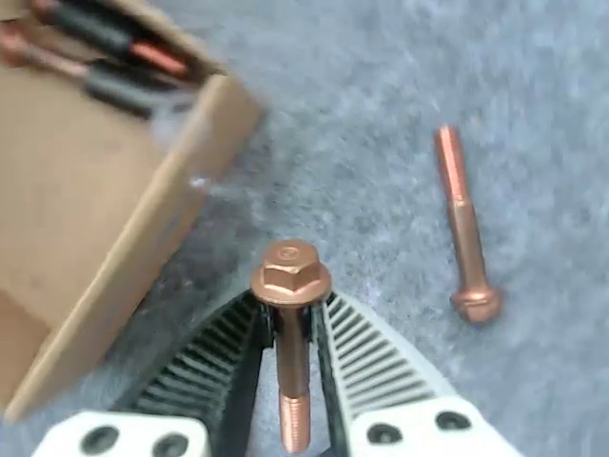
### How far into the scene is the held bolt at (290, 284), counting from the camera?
11.2 cm

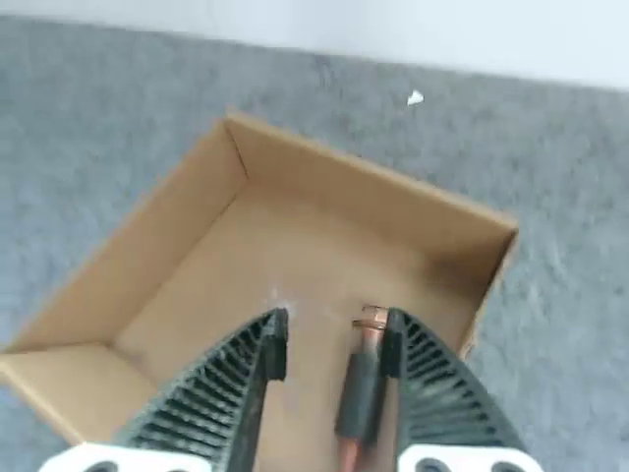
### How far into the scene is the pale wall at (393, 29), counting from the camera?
29.0 cm

